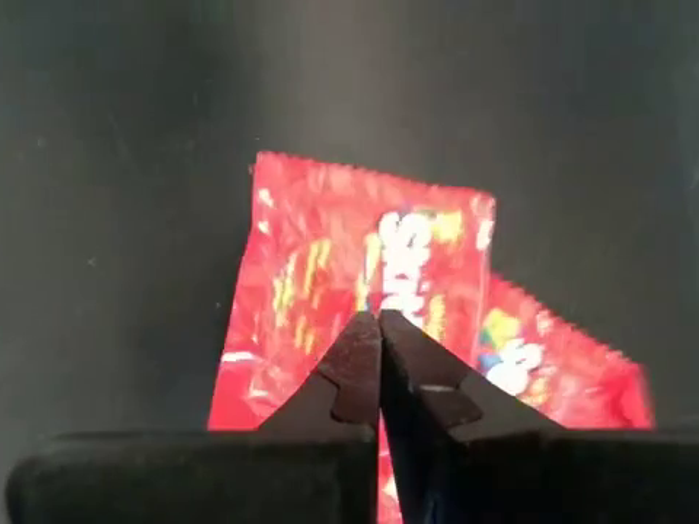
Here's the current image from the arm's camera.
Prompt: So how far away from us is the spot at (156, 232) in this picture? Answer in m. Digits only.
Response: 0.139

Prompt: Can you see whether the spot at (664, 93) or the spot at (430, 249) is farther from the camera?
Response: spot at (664, 93)

Prompt: Looking at this photo, is the spot at (564, 178) farther from the camera than the spot at (76, 44)?
Response: yes

